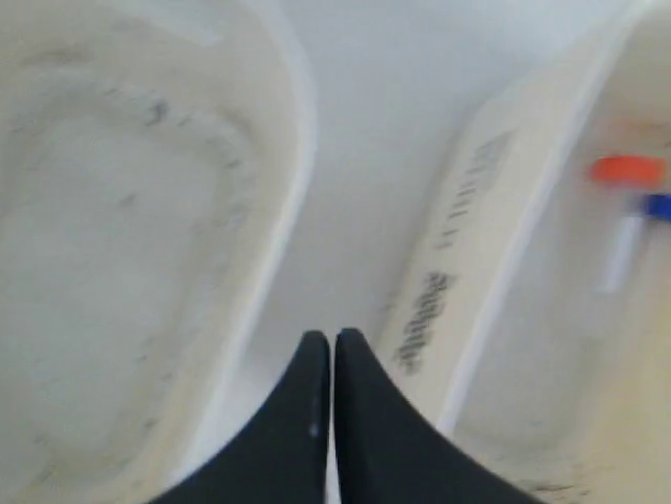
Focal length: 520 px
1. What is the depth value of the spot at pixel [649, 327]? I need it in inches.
12.8 in
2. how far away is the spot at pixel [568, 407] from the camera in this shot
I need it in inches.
12.8 in
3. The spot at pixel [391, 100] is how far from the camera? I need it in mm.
301 mm
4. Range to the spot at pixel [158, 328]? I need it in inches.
11.2 in
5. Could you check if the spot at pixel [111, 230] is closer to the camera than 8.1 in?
No
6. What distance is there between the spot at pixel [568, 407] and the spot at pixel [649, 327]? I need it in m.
0.071 m
